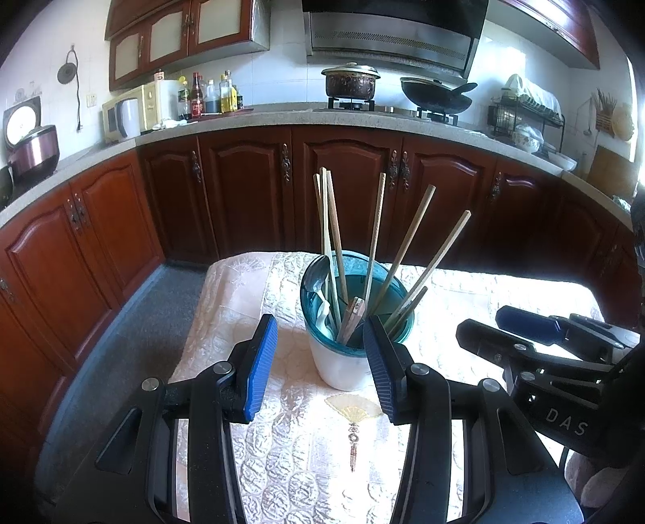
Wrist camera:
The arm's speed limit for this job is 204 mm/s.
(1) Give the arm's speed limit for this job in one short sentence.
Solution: The arm's speed limit is 204 mm/s.
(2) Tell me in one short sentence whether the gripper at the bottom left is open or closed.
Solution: The gripper is open.
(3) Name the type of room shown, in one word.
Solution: Kitchen
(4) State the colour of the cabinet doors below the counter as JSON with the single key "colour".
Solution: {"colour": "brown"}
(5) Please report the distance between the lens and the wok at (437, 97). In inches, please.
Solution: approximately 29.9 inches
